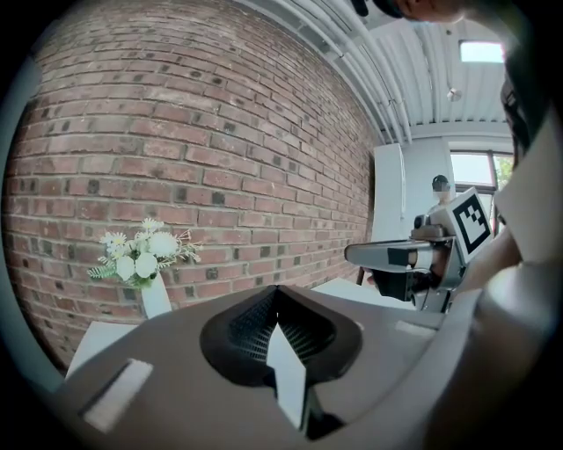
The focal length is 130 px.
Query: Give me the range from the camera to the spot at pixel (281, 231).
Result: About 53.2 centimetres
Query: In this photo, does the spot at pixel (364, 140) lie less than 200 centimetres from the point the shot was taken from? (Y/N)
Result: Y
Query: Which one is closer to the lens, the spot at pixel (219, 198) or the spot at pixel (162, 260), in this image?
Result: The spot at pixel (162, 260)
